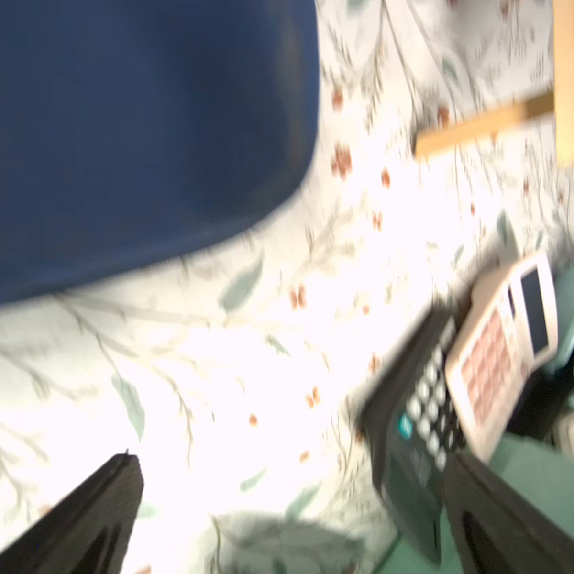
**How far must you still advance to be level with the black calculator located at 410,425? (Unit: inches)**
That'd be 4 in.

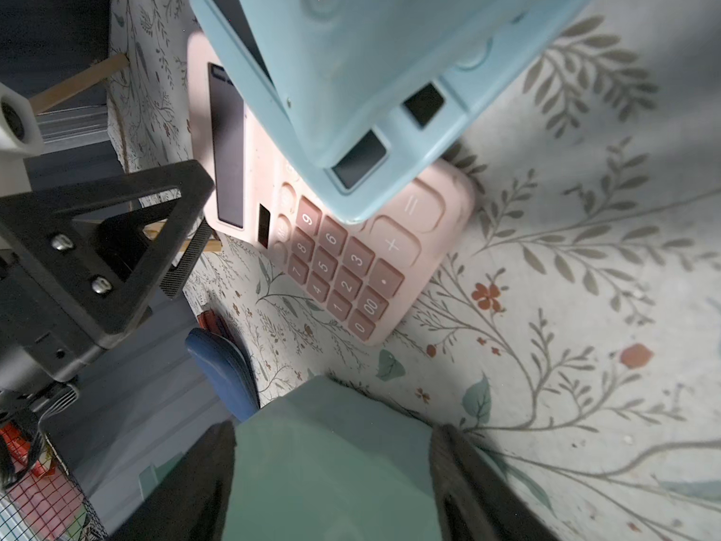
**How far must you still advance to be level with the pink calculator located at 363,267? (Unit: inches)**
That'd be 3 in.

